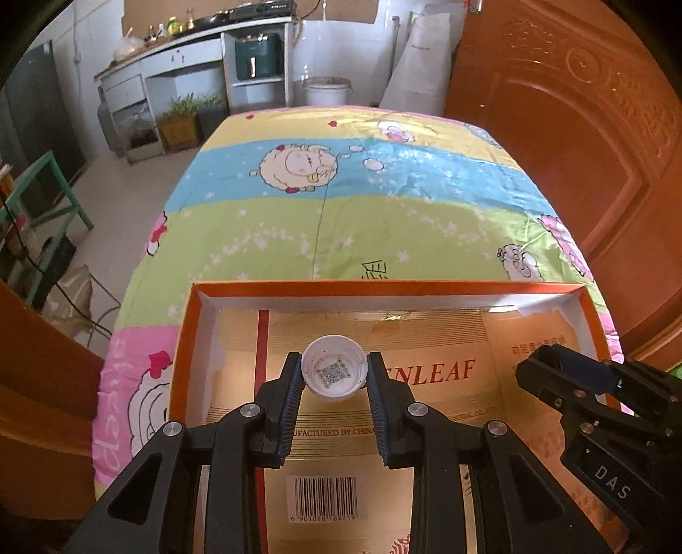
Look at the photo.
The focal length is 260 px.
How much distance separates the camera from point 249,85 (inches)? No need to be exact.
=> 44 inches.
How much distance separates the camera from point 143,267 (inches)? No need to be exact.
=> 7 inches.
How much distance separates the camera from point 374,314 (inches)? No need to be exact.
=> 6 inches.
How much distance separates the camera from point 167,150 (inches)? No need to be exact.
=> 48 inches.
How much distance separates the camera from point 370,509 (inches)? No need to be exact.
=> 4 inches.
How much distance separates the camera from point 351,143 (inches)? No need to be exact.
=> 11 inches.
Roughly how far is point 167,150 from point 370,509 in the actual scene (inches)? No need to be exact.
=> 73 inches.
